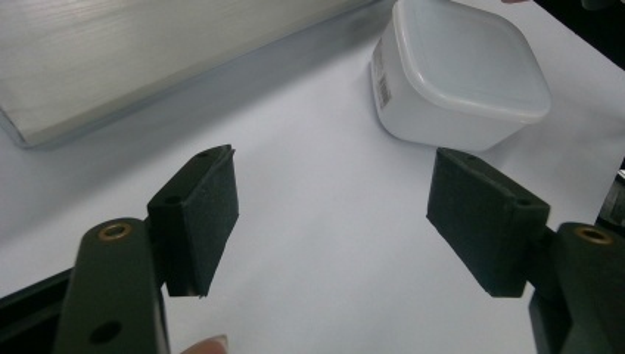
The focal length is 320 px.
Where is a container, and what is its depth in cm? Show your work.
Pixel: (462, 70)
Edges: (372, 61), (549, 91)
Size in pixels = sqrt((549 - 372)^2 + (91 - 61)^2) = 180 px
Physical size: about 13.8 cm
Depth = focal length * physical size / size in pixels = 320 * 13.8 / 180 = 24.5 cm
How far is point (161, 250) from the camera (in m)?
0.074
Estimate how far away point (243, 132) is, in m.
0.230
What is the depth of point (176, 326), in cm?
16.5
